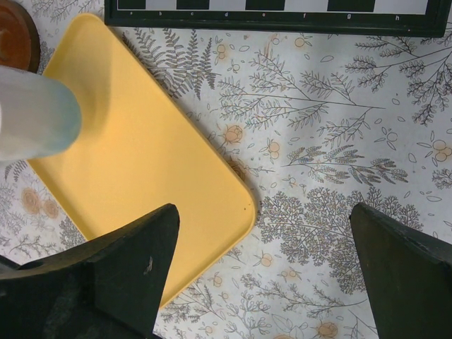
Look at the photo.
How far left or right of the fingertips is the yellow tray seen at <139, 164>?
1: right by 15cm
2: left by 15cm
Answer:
2: left by 15cm
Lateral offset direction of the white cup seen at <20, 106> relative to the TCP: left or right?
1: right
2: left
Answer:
2: left
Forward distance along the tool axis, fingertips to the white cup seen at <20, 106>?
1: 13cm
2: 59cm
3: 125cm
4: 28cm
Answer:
1: 13cm
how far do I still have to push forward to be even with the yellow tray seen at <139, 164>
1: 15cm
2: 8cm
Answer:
1: 15cm
